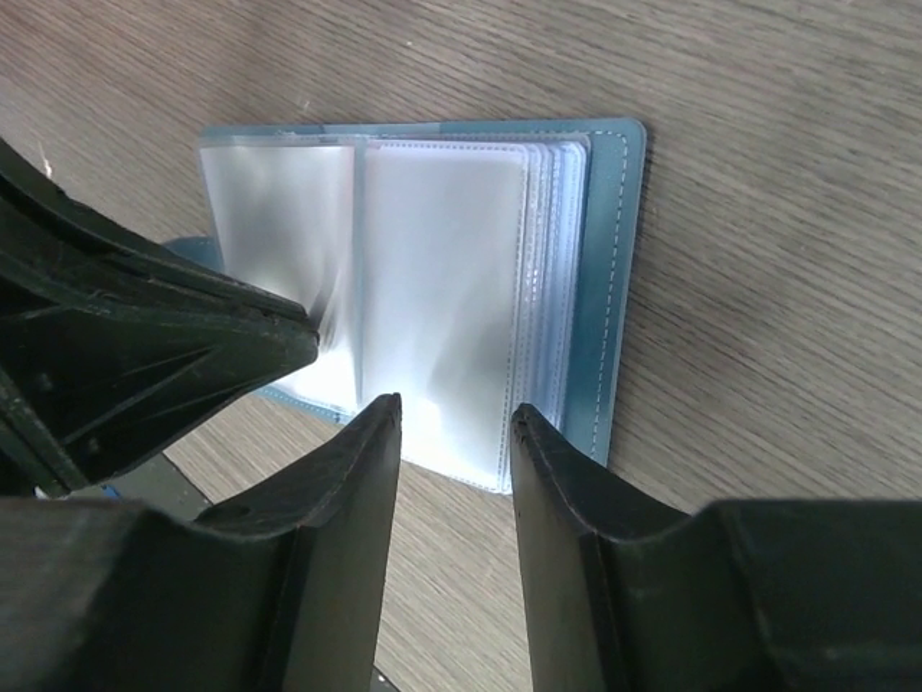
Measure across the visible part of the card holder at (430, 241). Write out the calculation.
Actual span ≈ 10.1 cm
Edges: (421, 126), (426, 466)
Span in the image = √((426 − 421)² + (466 − 126)²) = 340 px
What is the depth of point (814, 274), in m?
0.12
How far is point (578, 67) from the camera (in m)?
0.14
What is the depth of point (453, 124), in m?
0.16
